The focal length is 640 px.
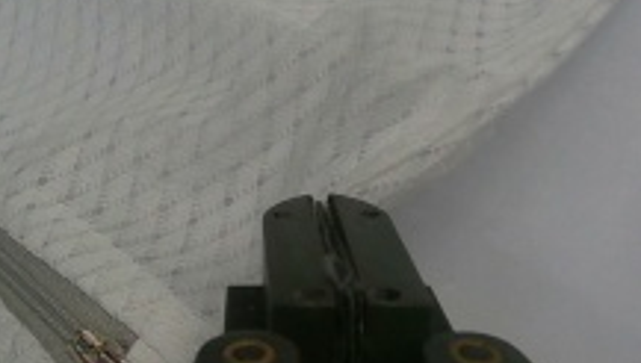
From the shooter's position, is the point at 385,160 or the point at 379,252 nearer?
the point at 379,252

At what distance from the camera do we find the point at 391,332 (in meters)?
0.075

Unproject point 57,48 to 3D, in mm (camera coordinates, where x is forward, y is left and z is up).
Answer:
(167, 70, 35)

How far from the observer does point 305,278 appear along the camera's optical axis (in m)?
0.079

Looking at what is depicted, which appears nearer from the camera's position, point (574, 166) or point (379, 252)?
point (379, 252)

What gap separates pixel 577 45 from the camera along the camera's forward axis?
17.3 centimetres

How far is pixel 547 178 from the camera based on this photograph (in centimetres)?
15.6

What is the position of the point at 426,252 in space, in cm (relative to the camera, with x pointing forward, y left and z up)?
(14.5, -2.3, -1.6)

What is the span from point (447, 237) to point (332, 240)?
0.203 ft

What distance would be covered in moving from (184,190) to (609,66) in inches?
4.50

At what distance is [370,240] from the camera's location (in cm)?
8.8

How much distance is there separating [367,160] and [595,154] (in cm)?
6.2

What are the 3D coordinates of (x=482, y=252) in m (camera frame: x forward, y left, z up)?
(0.147, -0.036, -0.016)

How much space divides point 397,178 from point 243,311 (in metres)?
0.059

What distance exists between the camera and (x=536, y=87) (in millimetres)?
165

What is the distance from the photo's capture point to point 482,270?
0.477ft

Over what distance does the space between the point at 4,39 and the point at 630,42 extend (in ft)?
0.548

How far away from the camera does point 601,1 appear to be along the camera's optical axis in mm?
180

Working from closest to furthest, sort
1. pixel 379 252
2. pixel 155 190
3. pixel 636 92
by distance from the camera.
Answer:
1. pixel 379 252
2. pixel 155 190
3. pixel 636 92

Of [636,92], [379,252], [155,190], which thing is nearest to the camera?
[379,252]

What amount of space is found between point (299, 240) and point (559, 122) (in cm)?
9.9

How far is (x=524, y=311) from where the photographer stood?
142mm
